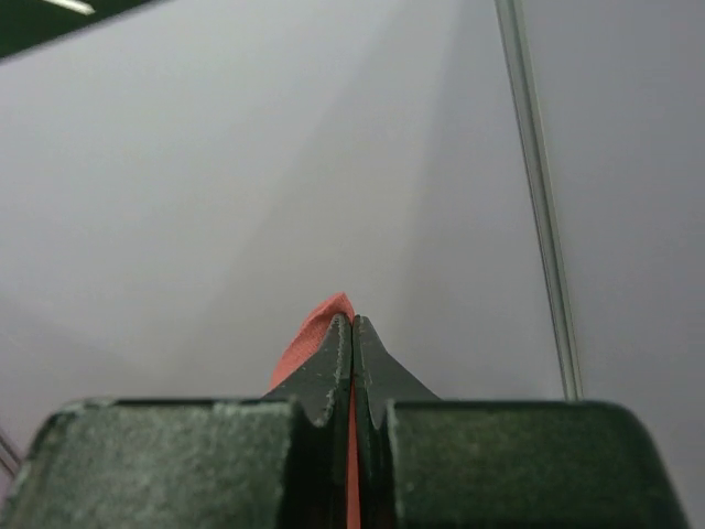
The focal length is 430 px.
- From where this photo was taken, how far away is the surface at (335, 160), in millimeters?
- 726 mm
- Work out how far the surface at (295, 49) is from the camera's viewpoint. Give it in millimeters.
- 663 mm
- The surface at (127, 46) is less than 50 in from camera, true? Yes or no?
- yes
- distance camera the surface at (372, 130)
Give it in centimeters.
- 71 cm
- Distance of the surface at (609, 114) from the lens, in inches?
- 20 in
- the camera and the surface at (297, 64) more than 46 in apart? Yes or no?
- no
